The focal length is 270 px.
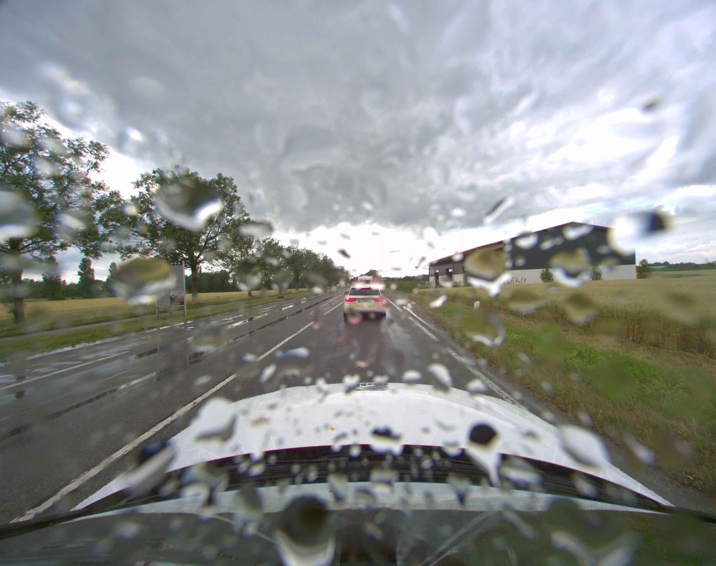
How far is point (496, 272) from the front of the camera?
1952 inches

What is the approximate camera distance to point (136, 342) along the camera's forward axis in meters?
8.53

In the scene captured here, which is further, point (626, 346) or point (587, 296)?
point (587, 296)

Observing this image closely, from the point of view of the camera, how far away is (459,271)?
69289mm

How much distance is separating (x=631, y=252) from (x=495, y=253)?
21.4m

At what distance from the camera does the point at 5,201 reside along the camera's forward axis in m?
10.8

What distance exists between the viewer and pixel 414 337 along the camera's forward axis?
291 inches

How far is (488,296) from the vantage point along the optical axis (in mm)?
15748

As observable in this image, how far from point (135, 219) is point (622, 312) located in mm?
30204

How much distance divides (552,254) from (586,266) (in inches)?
243

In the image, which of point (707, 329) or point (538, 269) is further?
point (538, 269)

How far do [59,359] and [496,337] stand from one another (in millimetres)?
10789

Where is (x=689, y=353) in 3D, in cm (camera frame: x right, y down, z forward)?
(697, 152, 571)

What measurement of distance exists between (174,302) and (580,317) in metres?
19.7

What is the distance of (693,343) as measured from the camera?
19.7 feet

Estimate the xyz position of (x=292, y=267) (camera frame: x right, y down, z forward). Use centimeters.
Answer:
(-1551, -309, 5871)

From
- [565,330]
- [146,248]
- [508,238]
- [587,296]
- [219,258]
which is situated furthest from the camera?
[508,238]

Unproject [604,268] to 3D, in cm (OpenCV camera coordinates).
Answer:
(4087, -210, 4541)

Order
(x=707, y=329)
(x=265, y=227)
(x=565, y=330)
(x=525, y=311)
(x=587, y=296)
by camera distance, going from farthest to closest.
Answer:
(x=265, y=227) > (x=525, y=311) > (x=587, y=296) > (x=565, y=330) > (x=707, y=329)

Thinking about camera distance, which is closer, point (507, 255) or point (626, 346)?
point (626, 346)

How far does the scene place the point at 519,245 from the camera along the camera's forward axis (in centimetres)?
4565

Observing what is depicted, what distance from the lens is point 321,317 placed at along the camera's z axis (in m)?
11.8

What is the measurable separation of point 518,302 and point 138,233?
27875 millimetres
